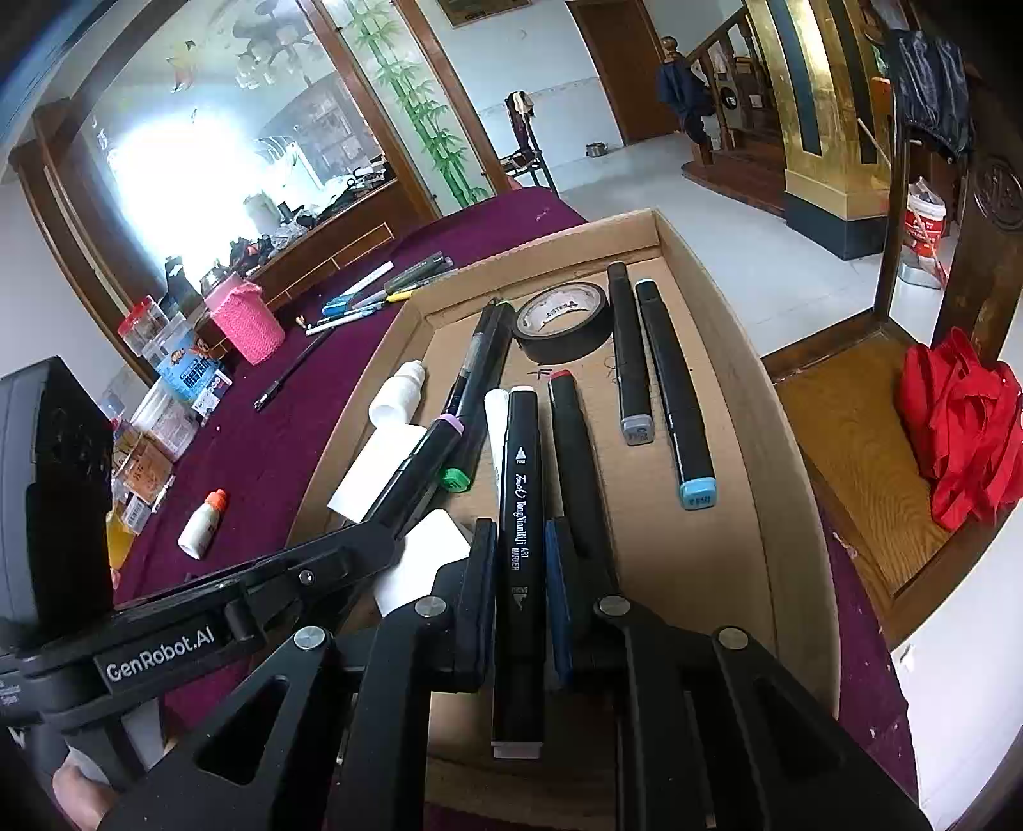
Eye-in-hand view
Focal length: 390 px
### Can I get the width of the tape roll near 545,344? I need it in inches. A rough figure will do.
Around 2 inches

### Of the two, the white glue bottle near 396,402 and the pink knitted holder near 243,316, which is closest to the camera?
The white glue bottle

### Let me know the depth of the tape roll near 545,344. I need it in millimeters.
Around 208 millimeters

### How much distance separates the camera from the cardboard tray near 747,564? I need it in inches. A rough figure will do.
Around 4 inches

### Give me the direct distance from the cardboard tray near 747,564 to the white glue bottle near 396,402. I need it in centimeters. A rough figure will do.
Around 20 centimeters

